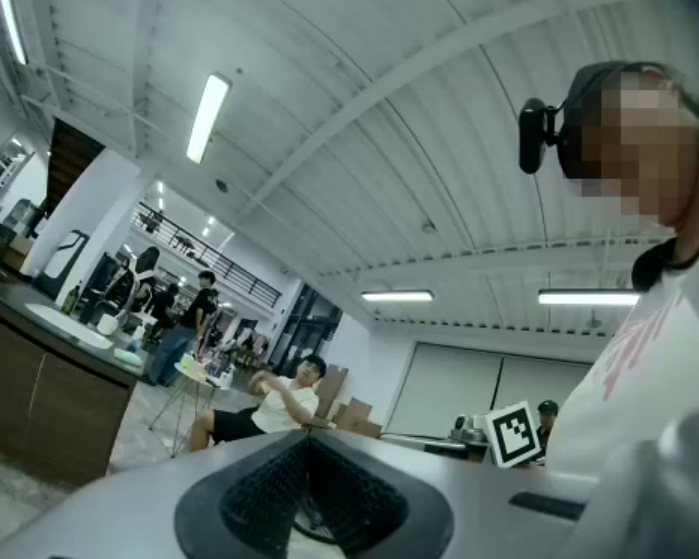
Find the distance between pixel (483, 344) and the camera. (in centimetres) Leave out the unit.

366

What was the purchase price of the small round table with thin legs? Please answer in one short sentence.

The price of the table cannot be determined from the photo.

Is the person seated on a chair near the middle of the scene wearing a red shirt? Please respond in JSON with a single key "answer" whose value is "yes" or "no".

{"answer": "no"}

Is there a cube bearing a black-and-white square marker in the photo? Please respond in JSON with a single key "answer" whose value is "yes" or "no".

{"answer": "yes"}

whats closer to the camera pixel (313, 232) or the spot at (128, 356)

spot at (128, 356)

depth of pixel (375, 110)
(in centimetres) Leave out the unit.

156

